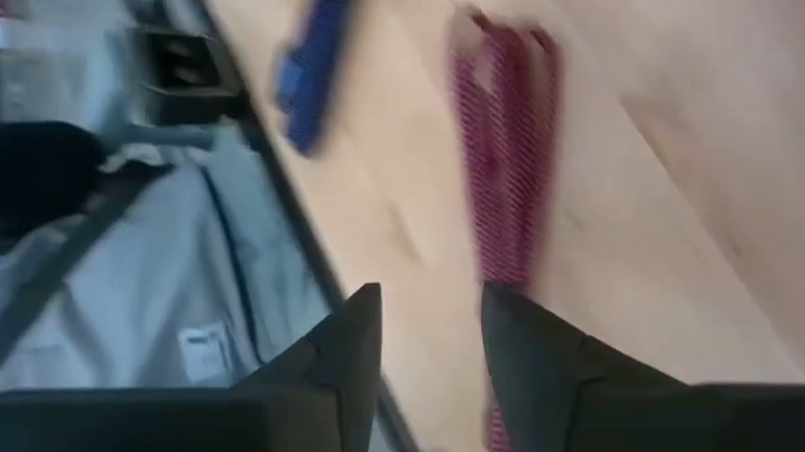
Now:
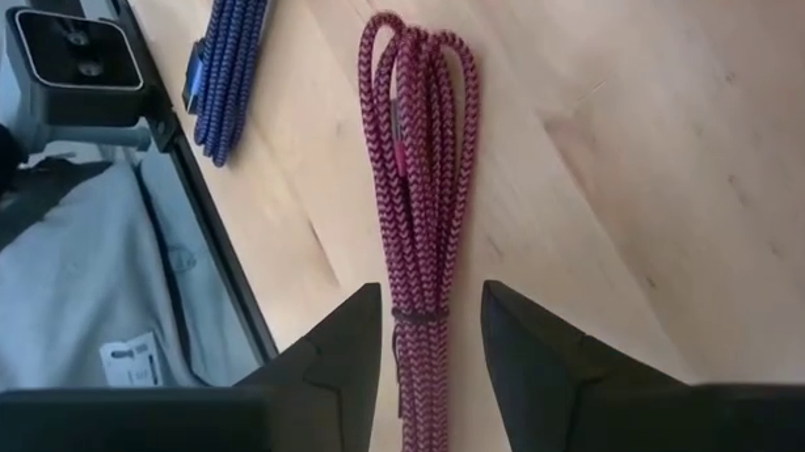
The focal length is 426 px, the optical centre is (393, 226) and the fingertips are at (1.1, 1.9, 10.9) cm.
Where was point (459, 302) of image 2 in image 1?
[542, 271]
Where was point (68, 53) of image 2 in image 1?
[174, 62]
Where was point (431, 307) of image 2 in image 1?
[516, 276]
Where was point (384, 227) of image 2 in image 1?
[473, 204]
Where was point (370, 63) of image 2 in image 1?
[464, 61]
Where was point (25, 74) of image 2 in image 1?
[134, 83]
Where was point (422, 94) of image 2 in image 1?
[508, 82]
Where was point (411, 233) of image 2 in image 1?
[497, 210]
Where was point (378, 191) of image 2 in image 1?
[469, 173]
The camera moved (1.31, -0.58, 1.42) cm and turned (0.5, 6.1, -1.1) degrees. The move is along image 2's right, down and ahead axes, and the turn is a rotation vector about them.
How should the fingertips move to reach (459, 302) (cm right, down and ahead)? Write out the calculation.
In image 1: (542, 271)
Lens distortion: small
With the camera's turn undone = (542, 271) rotated by (-0.5, -6.1, 1.1) degrees = (492, 276)
Shift in x = 492 - 459 = 33 px
Pixels from centre = 492 - 393 = 99 px
Depth = (focal length * move right - pixels from centre * move ahead) / shift = (426 * 1.31 - 99 * 1.42) / 33 = (558.06 - 140.58) / 33 = 417.48 / 33 = 12.7 cm
Right of the camera = (x - centre x) * depth / focal length = (459 - 393) * 12.7 / 426 = 2.0 cm
Down from the camera = (y - centre y) * depth / focal length = (302 - 226) * 12.7 / 426 = 2.3 cm
From the fingertips = (right, down, depth) - fingertips = (2.0, 2.3, 12.7) - (1.1, 1.9, 10.9) = (0.9, 0.4, 1.8) cm
Between the fingers? maybe
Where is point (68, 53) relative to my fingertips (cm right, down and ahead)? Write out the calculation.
In image 1: (174, 62)
Lens distortion: small
With the camera's turn undone = (174, 62) rotated by (-0.5, -6.1, 1.1) degrees = (117, 51)
Shift in x = 117 - 68 = 49 px
Pixels from centre = 117 - 393 = -276 px
Depth = (focal length * move right - pixels from centre * move ahead) / shift = (426 * 1.31 - (-276) * 1.42) / 49 = (558.06 - (-391.92)) / 49 = 949.98 / 49 = 19.4 cm
Right of the camera ~ -15.0 cm
Down from the camera ~ -8.0 cm
From the fingertips = (right, down, depth) - fingertips = (-15.0, -8.0, 19.4) - (1.1, 1.9, 10.9) = (-16.1, -9.9, 8.5) cm
Between the fingers? no
